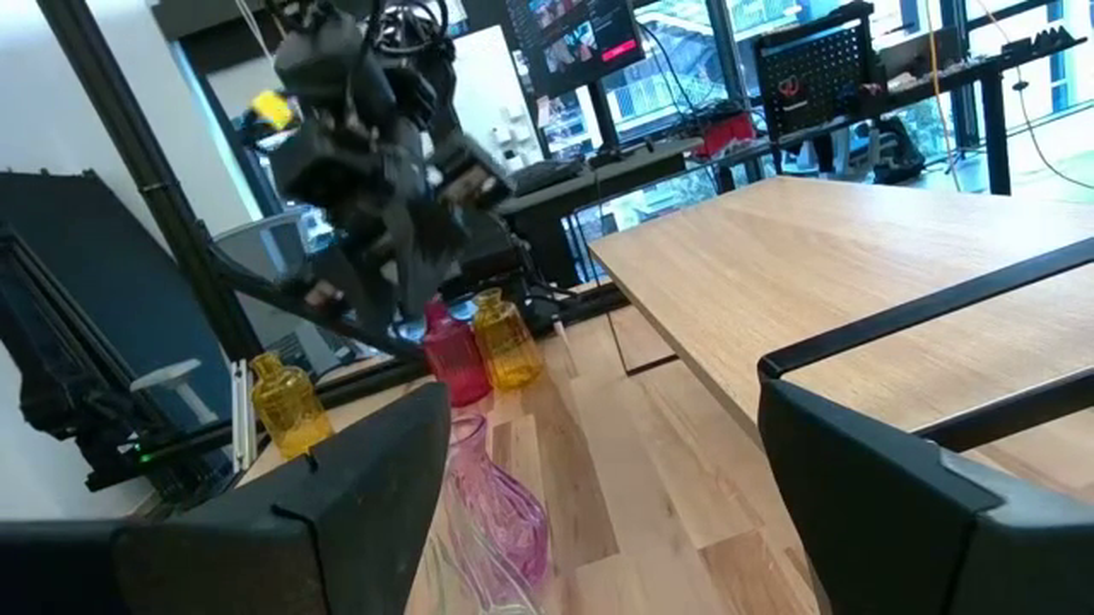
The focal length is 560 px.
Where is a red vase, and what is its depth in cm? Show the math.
Location: (453, 357)
Endpoints: (428, 360), (473, 343)
Apparent size = sqrt((473 - 428)^2 + (360 - 343)^2) = 48 px
Physical size ≈ 5.6 cm
Depth = focal length * physical size / apparent size = 560 * 5.6 / 48 = 65.3 cm
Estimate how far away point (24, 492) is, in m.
2.308
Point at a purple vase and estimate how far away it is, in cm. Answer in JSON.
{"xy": [503, 509], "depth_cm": 38.2}
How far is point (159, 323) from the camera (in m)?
2.918
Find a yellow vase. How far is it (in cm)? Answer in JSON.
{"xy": [282, 395], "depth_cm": 62.0}
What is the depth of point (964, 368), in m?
0.170
